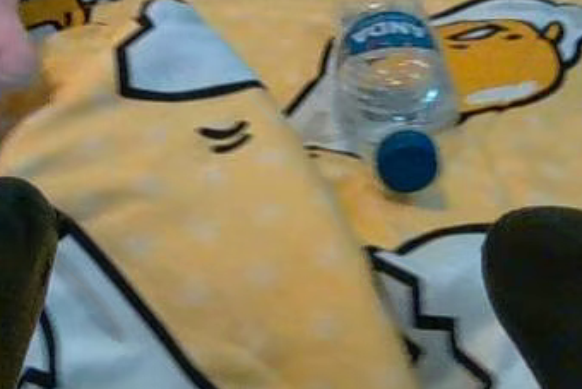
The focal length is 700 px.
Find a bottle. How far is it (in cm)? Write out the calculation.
Pixel: (394, 89)
Edge pixels: (334, 96), (442, 57)
Apparent span = √((442 − 334)² + (96 − 57)²) = 115 px
Real span ≈ 5.9 cm
Distance from the camera = focal length × real span / apparent span = 700 × 5.9 / 115 = 35.9 cm
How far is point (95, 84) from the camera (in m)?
0.311
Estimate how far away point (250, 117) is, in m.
0.306
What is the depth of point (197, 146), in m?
0.294
